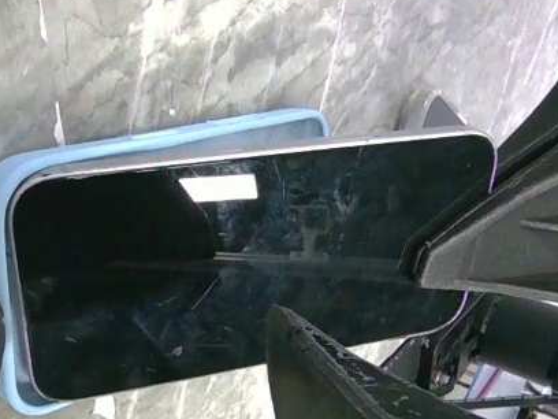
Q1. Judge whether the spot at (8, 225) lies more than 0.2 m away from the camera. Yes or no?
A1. no

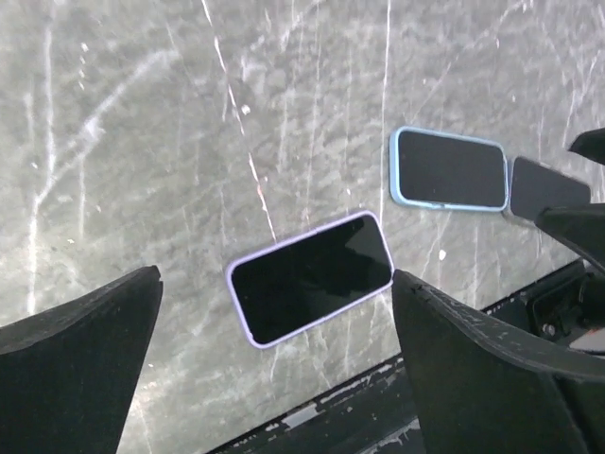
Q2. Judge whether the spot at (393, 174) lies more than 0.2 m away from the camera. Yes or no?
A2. yes

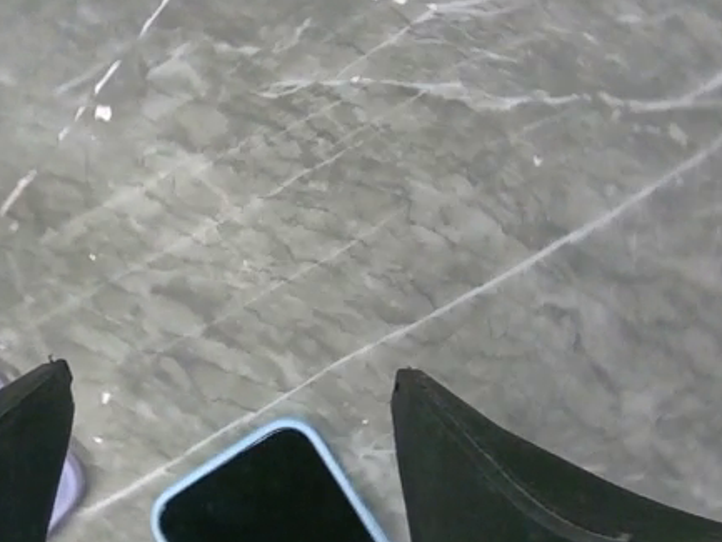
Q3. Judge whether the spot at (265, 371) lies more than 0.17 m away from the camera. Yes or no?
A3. yes

